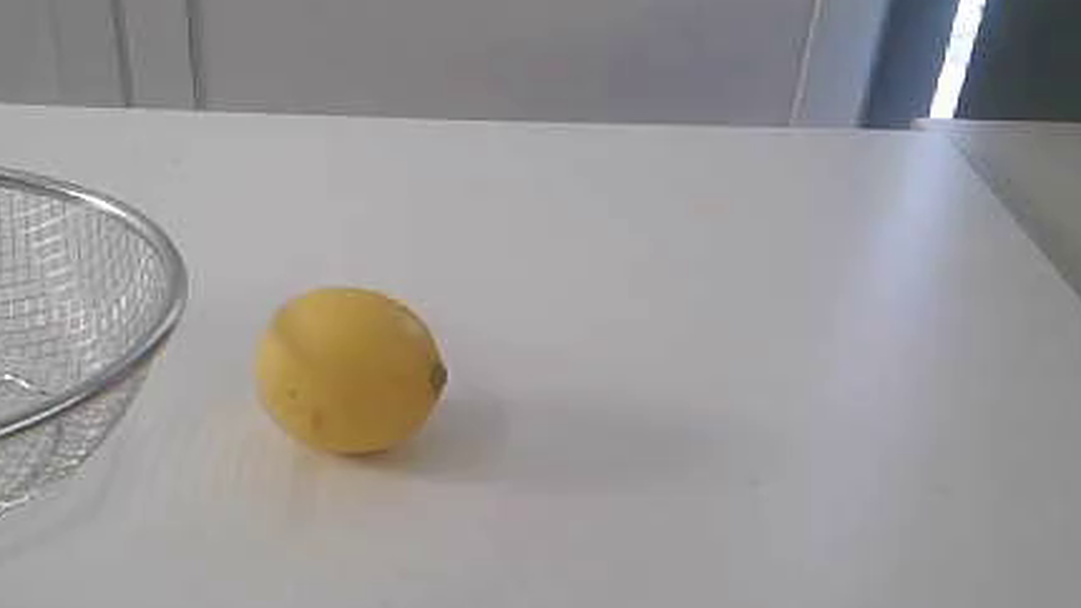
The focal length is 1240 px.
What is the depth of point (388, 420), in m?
0.42
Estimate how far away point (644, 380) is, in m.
0.47
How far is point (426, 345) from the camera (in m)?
0.43
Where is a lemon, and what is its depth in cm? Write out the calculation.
Pixel: (348, 363)
Edges: (266, 330), (428, 411)
Apparent size = √((428 - 266)² + (411 - 330)²) = 181 px
True size ≈ 6.3 cm
Depth = focal length × true size / apparent size = 1240 × 6.3 / 181 = 43.2 cm
